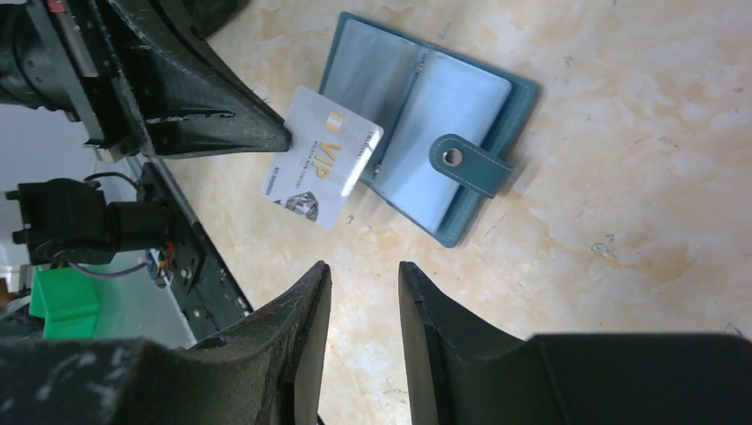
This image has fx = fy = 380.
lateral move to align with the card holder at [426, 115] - Right 3.5 centimetres.
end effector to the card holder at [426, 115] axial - 11.8 centimetres.
